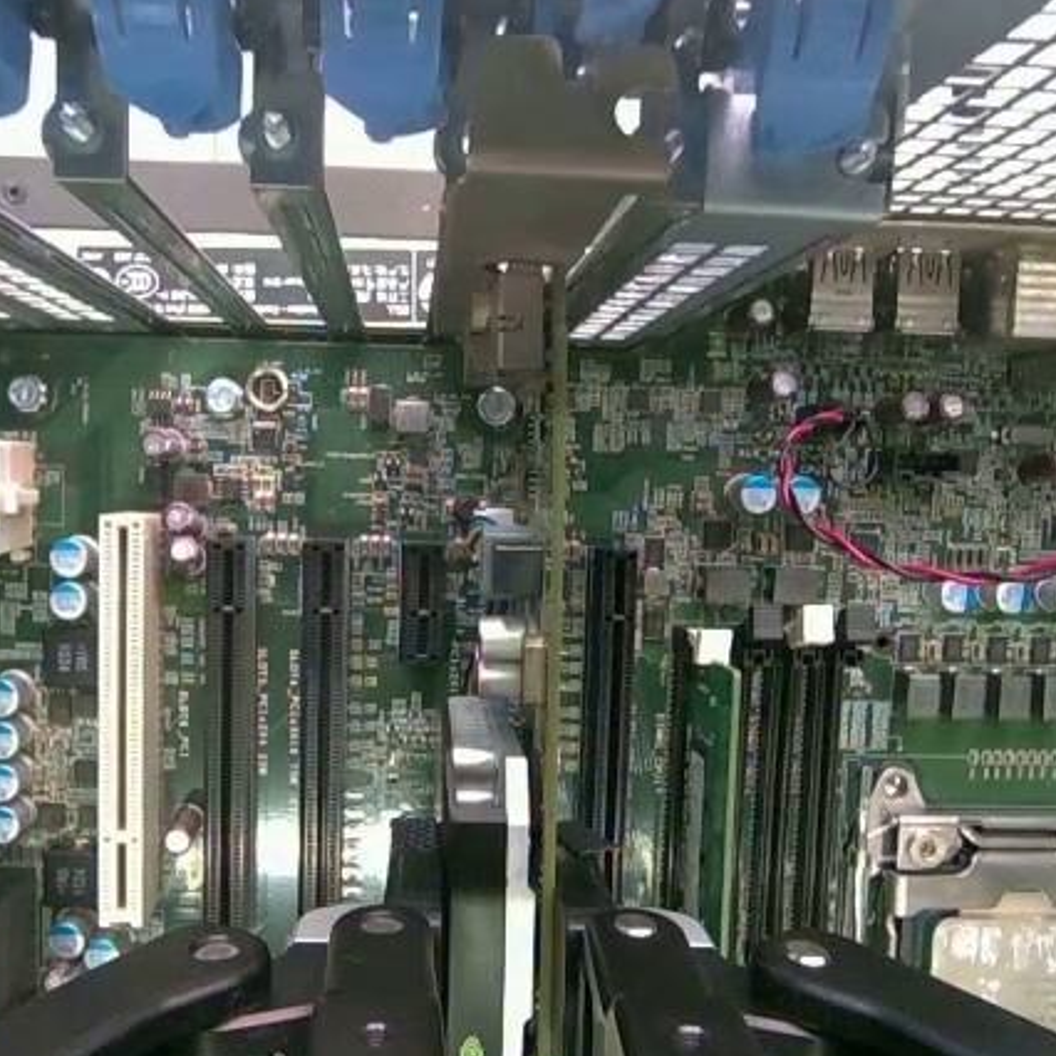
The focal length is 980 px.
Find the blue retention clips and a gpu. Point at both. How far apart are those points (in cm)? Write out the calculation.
Blue retention clips: pixel (375, 21), depth ≈ 8.8 cm
Gpu: pixel (494, 878), depth ≈ 13.0 cm
Gap across the image ≈ 9.3 cm
Depth gap = 13.0 − 8.8 = 4.2 cm
Total distance = √(gap across the image² + depth gap²) = √(9.3² + 4.2²) = 10.2 cm
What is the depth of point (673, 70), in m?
0.10
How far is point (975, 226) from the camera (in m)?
0.18
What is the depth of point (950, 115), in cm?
12.8
